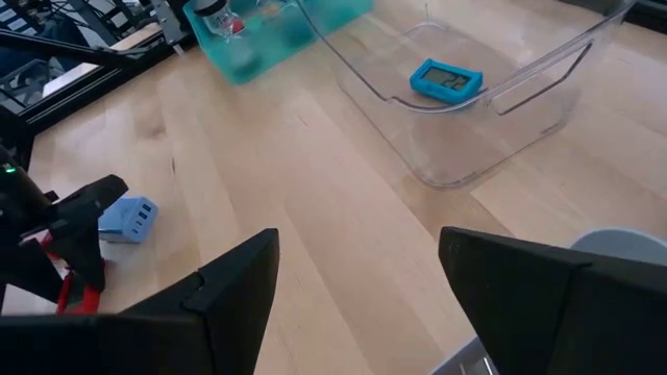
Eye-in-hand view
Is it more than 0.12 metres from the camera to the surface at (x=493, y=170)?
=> yep
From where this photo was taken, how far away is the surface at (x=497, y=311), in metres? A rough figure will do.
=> 0.08
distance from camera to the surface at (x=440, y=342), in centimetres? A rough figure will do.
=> 23
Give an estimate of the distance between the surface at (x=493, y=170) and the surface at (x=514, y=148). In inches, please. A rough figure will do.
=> 1
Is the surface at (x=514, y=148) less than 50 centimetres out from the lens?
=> yep
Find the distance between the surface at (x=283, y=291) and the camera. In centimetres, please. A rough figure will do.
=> 28
